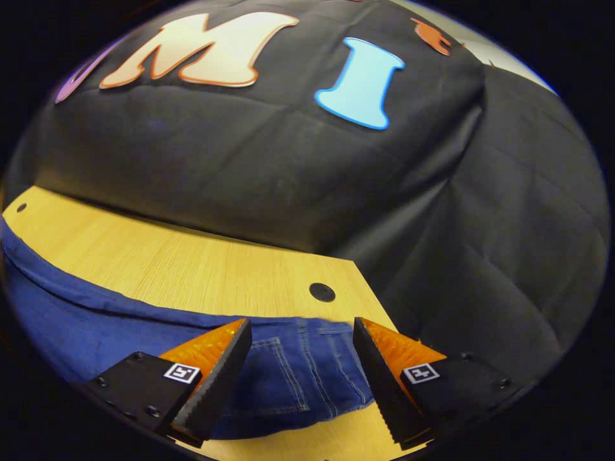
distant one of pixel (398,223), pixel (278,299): Pixel (398,223)
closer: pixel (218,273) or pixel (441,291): Pixel (218,273)
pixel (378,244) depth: 59.7 cm
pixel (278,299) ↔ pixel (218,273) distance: 11.7 cm
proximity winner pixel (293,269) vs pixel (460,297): Pixel (293,269)
